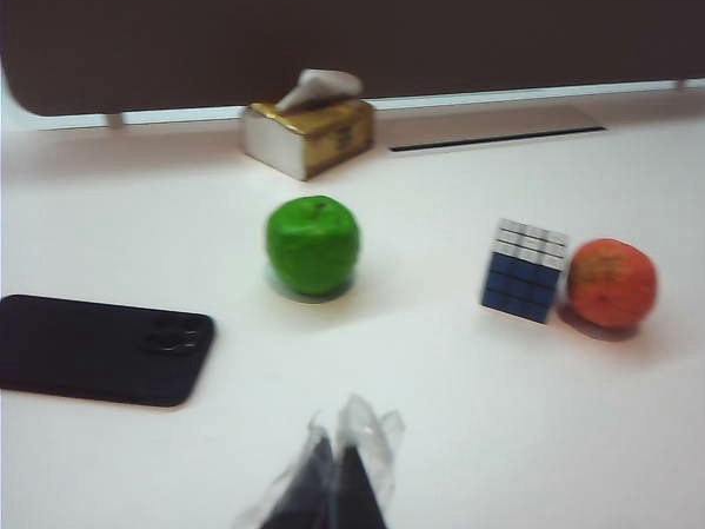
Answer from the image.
Q1. In which direction and by how much should the end effector translate sideways to align with the orange at (x=610, y=276)? Use a full sentence.
A1. Laterally, the orange at (x=610, y=276) lies away from the gripper tips by 18.0 centimeters right.

Q2. What advance is still needed to bring the fingertips level with the orange at (x=610, y=276)? Use a full sentence.
A2. The axial distance from the jaws to the orange at (x=610, y=276) is 29.0 centimeters.

